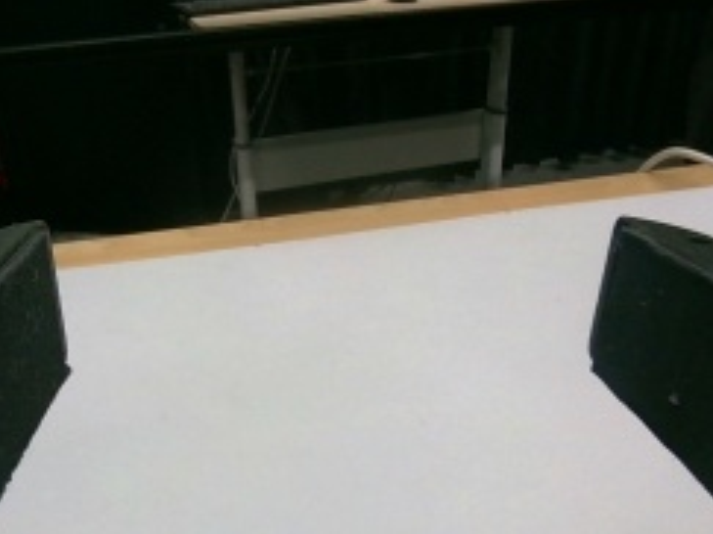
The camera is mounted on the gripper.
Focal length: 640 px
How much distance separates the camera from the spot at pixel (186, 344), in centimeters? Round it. 36
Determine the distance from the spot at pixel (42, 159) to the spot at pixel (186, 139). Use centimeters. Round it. 49
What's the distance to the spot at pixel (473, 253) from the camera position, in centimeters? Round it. 47
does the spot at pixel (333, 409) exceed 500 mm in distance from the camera No
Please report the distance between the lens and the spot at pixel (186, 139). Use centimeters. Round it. 219
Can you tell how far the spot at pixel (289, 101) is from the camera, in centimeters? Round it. 236
